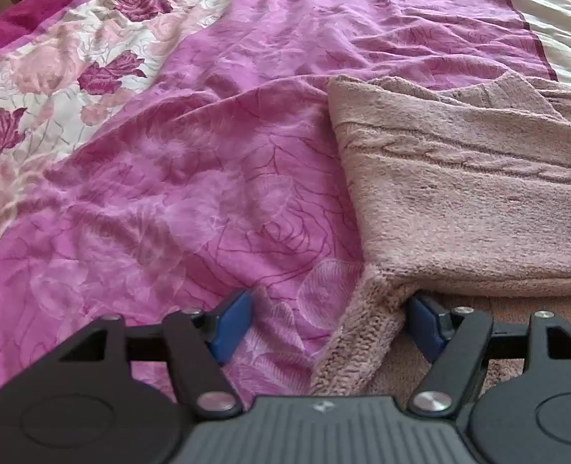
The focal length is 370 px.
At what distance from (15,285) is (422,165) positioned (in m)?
0.268

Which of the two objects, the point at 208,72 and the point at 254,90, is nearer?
the point at 254,90

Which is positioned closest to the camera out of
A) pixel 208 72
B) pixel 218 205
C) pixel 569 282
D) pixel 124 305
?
pixel 569 282

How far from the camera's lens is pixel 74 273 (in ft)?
0.656

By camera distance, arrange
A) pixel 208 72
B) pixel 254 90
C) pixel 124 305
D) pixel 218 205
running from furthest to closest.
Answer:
pixel 208 72 → pixel 254 90 → pixel 218 205 → pixel 124 305

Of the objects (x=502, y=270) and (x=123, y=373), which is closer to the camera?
(x=123, y=373)

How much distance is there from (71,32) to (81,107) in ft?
0.652

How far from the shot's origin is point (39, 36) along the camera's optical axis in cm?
40.4

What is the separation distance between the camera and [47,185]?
260 mm

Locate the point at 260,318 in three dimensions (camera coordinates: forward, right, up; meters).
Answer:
(0.161, -0.011, -0.038)

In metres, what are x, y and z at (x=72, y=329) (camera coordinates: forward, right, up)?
(0.173, -0.117, -0.055)

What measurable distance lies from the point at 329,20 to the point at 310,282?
33.6 centimetres

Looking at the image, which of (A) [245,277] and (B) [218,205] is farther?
(B) [218,205]

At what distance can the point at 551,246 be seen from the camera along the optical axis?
14.7 centimetres

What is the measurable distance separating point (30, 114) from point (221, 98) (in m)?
0.242

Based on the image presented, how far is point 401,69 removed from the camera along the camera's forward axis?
0.295 meters

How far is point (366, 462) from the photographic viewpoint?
1.86 inches

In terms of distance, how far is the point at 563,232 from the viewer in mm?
151

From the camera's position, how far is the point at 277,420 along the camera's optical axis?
58 mm

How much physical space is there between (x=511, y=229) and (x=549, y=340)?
0.322 feet

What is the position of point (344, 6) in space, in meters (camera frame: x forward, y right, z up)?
(0.401, 0.069, 0.286)

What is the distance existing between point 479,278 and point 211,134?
208mm

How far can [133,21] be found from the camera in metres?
0.490
